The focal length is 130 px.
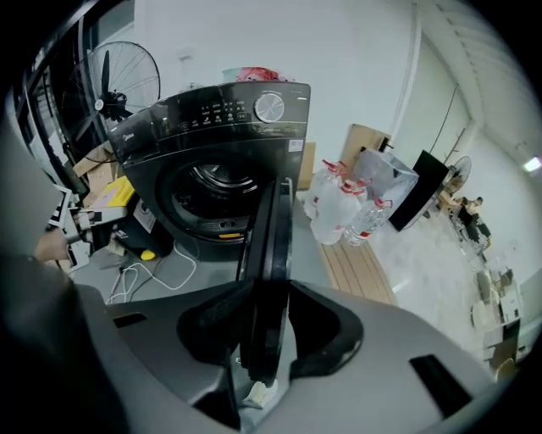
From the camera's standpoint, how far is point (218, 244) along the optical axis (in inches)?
23.54

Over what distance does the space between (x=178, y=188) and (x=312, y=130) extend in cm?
107.5

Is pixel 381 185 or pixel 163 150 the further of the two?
pixel 381 185

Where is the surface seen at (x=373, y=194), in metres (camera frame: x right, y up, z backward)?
(0.884, 0.211, -0.934)

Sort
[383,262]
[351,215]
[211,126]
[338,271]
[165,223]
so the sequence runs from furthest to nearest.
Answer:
1. [383,262]
2. [338,271]
3. [351,215]
4. [165,223]
5. [211,126]

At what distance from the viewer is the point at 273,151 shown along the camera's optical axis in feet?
1.04

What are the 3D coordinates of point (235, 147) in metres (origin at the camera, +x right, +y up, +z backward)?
(-0.092, 0.180, -0.290)

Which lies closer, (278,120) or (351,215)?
(278,120)

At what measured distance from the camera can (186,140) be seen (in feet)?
0.82

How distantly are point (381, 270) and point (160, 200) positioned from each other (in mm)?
1559

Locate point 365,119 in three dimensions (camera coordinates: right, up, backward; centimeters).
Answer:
(86.4, 91.8, -84.0)

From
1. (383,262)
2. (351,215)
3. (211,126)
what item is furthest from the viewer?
(383,262)

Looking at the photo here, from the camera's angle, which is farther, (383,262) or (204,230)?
(383,262)

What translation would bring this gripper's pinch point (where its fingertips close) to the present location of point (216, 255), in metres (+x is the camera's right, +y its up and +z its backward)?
(-0.317, -0.163, -0.594)

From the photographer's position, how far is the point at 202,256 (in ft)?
2.35

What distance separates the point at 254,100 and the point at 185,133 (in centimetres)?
17.8

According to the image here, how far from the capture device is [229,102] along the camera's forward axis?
21.1 centimetres

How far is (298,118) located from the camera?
10.20 inches

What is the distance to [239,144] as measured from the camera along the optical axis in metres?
0.29

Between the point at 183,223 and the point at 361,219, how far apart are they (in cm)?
112.7

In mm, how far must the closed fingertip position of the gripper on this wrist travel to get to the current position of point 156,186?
459

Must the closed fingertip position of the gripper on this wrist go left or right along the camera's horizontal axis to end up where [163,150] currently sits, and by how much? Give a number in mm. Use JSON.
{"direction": "left", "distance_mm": 278}

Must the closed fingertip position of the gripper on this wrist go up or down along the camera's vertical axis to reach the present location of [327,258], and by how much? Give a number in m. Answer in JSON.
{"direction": "down", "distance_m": 0.251}

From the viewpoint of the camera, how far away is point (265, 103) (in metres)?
0.22

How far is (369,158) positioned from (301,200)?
81.2 cm

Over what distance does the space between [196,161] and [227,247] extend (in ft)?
1.45

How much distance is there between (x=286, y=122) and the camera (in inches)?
10.40
